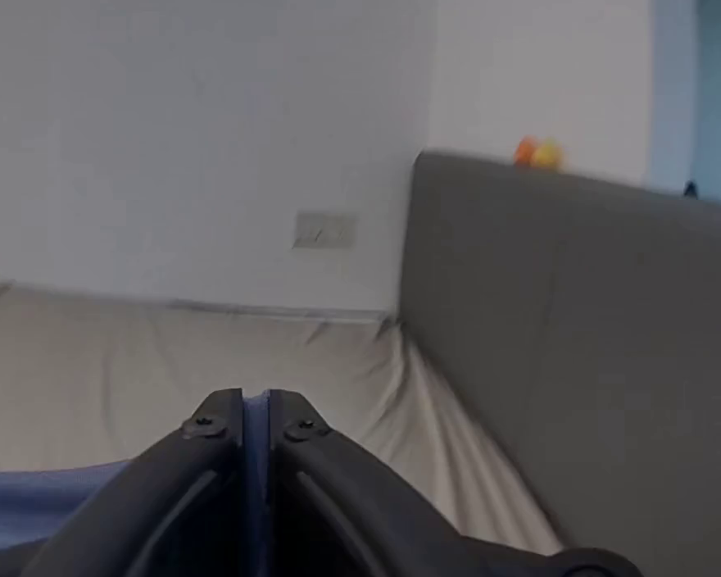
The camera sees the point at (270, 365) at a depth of 107 cm.
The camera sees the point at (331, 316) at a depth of 139 cm.
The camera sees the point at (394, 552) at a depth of 6 cm.
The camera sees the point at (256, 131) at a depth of 121 cm.
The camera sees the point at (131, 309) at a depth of 121 cm.
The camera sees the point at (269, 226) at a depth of 131 cm.
